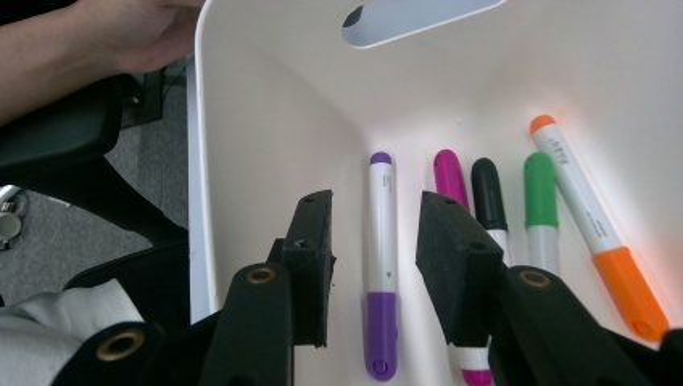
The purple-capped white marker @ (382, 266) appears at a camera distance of 201 millimeters.
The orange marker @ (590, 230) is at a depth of 187 millimeters.
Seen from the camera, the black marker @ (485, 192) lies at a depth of 201 millimeters.
